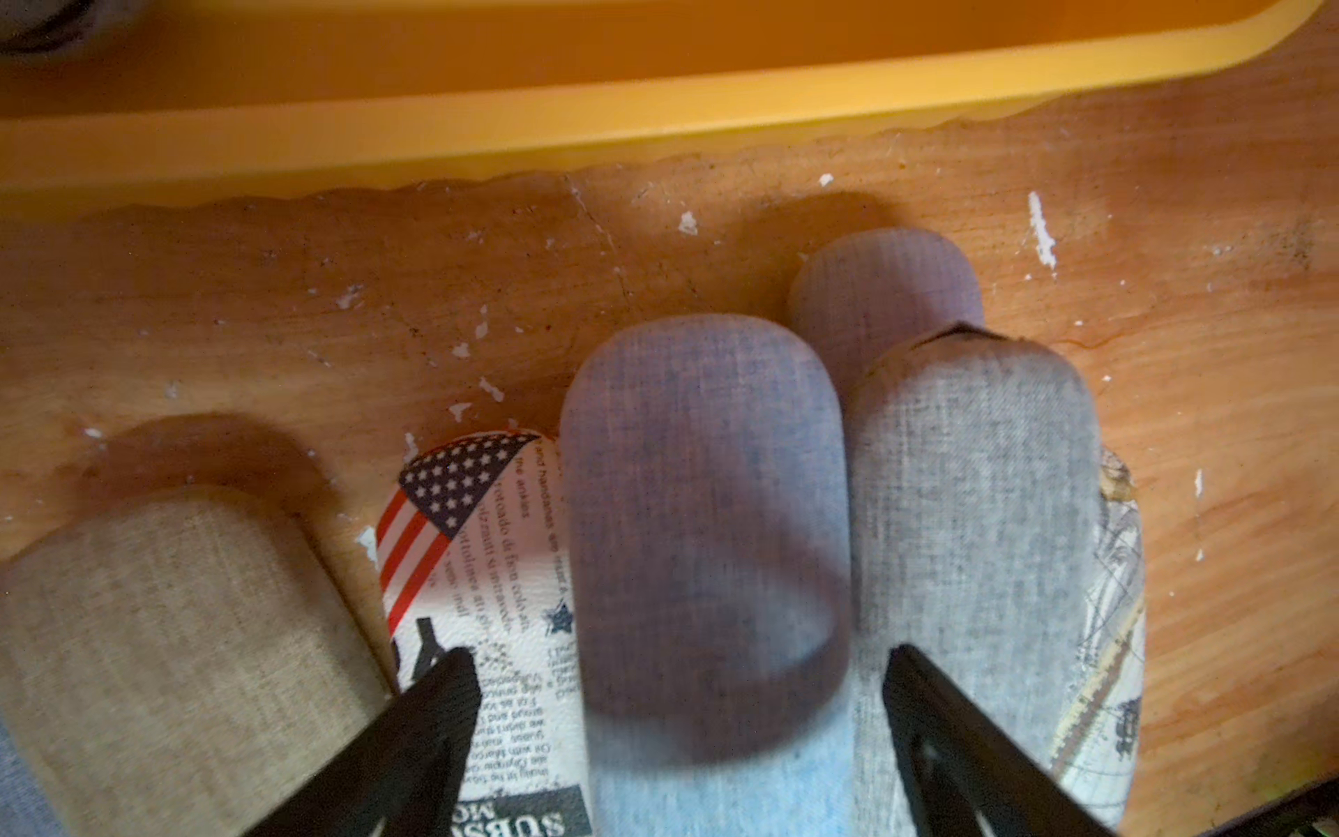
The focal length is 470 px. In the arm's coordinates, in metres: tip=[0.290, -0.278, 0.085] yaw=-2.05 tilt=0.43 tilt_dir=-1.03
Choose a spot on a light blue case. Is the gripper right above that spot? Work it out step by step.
Light blue case: at (708, 542)
Where the gripper would land: (675, 672)
Offset right in the picture ≈ 0.006 m
Offset up in the picture ≈ 0.026 m
Picture right, in the arm's axes = (cos(yaw), sin(yaw)) = (cos(-2.05), sin(-2.05)) = (-0.461, -0.887)
Picture up, in the arm's axes = (-sin(yaw), cos(yaw)) = (0.887, -0.461)
Move = offset right * picture right + offset up * picture up = 0.006 * (-0.461, -0.887) + 0.026 * (0.887, -0.461) = (0.020, -0.017) m
New position = tip + move = (0.290, -0.278) + (0.020, -0.017) = (0.310, -0.295) m
Distance to move = sqrt(0.020^2 + (-0.017)^2) = 0.026 m
Lined up (within 0.02 m)? 0.026 >= 0.02, so no
